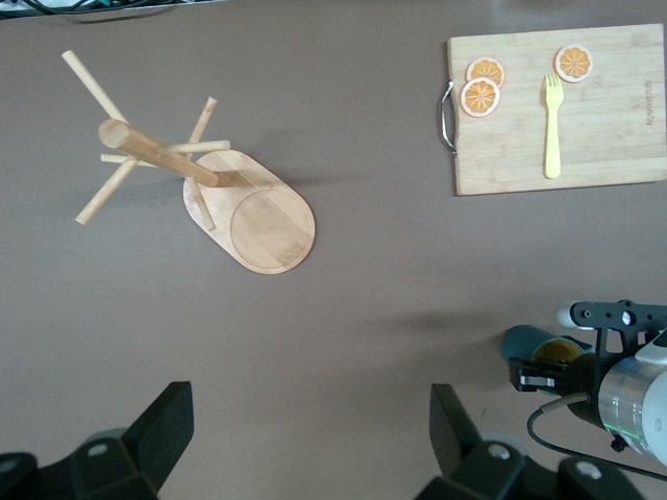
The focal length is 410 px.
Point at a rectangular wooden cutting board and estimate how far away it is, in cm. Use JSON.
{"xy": [612, 111], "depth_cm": 61.7}
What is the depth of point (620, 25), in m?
0.62
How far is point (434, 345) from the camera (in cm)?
64.3
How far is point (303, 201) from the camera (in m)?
0.62
